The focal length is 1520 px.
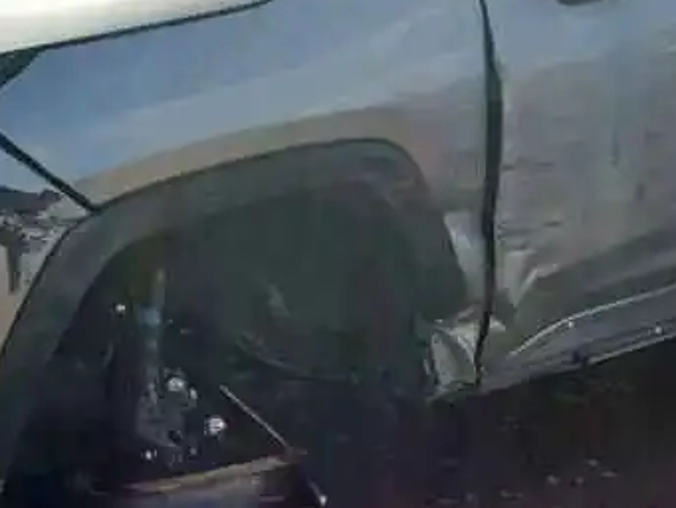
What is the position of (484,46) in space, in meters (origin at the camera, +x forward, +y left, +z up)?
(2.62, -0.25, 0.36)

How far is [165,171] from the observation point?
228 cm

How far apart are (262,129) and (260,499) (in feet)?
2.08

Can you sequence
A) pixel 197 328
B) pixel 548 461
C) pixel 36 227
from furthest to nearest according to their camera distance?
1. pixel 548 461
2. pixel 197 328
3. pixel 36 227

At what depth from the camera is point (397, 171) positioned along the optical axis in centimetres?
254

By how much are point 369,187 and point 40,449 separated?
690mm

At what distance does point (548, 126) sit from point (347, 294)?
0.46 m

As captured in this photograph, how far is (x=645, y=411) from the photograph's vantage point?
12.5ft

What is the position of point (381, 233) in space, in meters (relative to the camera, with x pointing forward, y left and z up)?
(2.63, -0.08, 0.04)

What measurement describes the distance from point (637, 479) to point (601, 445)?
197 millimetres

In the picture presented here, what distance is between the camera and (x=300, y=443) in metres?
2.97

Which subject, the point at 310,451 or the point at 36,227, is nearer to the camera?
the point at 36,227

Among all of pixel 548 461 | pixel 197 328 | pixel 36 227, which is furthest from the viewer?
pixel 548 461

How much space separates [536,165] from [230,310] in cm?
60

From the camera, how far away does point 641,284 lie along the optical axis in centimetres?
304

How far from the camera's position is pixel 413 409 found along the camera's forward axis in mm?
2903

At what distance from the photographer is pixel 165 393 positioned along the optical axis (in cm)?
248

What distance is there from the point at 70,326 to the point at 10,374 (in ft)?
0.50

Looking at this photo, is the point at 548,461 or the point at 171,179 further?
the point at 548,461

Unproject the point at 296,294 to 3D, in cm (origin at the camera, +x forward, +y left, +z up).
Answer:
(268, 7, -7)

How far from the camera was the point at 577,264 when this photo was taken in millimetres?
2868

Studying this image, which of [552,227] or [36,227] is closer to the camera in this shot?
[36,227]

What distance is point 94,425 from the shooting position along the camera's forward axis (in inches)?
96.5
